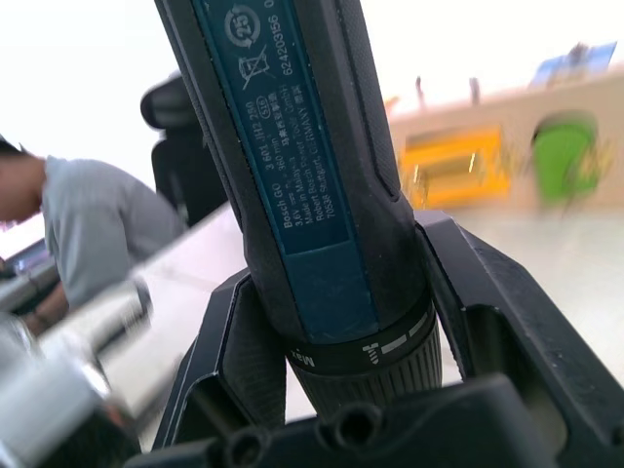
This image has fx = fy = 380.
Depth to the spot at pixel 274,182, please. 6.5 cm
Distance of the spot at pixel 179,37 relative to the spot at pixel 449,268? 5.8 cm
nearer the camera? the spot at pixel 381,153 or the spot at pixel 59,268 the spot at pixel 381,153
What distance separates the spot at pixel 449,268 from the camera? 6.4 cm
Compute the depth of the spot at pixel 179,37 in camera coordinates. 6.0 cm
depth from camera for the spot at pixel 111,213 83.9 cm
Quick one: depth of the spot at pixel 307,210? 6.6 cm
